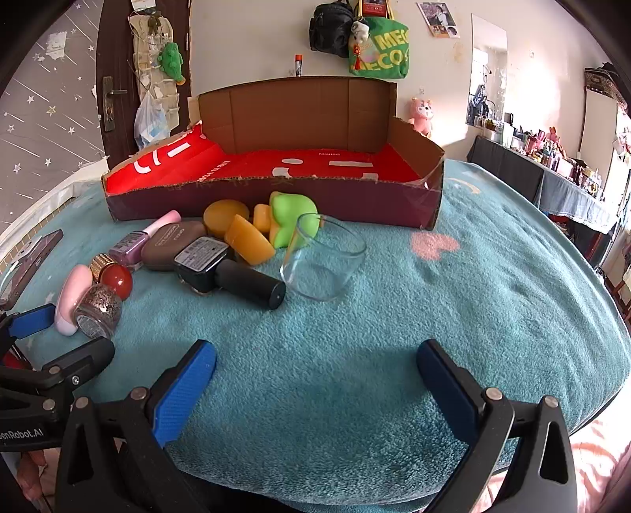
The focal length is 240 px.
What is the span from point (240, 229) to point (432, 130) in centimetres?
153.4

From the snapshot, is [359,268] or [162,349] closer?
[162,349]

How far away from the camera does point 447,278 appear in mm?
148

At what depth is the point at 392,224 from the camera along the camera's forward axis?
0.202 metres

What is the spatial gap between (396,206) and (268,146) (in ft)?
1.033

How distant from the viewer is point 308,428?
8.2 centimetres

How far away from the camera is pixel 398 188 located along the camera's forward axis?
0.554 feet

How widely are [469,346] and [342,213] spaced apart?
14.2 centimetres

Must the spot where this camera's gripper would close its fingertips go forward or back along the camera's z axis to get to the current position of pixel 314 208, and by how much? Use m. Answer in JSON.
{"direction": "forward", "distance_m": 0.043}

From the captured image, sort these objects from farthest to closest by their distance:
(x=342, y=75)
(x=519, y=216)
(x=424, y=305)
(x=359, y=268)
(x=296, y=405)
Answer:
(x=342, y=75), (x=519, y=216), (x=359, y=268), (x=424, y=305), (x=296, y=405)

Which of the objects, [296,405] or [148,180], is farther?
[148,180]

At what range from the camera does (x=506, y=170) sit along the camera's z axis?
89.6cm

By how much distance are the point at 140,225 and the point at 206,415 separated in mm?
224

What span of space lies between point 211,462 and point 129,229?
0.248 m

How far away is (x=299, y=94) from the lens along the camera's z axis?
0.325 meters

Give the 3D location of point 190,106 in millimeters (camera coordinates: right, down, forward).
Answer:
(-229, -304, 317)

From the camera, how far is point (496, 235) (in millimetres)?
194

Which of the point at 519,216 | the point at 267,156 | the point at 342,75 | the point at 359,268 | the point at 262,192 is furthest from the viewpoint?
the point at 342,75

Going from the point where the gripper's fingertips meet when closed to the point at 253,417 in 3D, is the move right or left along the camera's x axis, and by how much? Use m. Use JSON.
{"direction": "left", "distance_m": 0.027}

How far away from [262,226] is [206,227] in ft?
0.156

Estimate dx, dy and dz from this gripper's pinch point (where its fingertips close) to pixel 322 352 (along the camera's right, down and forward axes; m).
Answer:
(0.002, 0.000, -0.019)

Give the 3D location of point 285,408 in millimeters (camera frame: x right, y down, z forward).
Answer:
(-13, 55, 88)

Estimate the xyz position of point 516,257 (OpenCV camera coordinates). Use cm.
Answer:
(18.6, -1.5, 16.8)

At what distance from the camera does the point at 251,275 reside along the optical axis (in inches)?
5.07

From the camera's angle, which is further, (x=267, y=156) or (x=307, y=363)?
(x=267, y=156)

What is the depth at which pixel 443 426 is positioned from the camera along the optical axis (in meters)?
0.078

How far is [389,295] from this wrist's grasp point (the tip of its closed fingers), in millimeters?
49
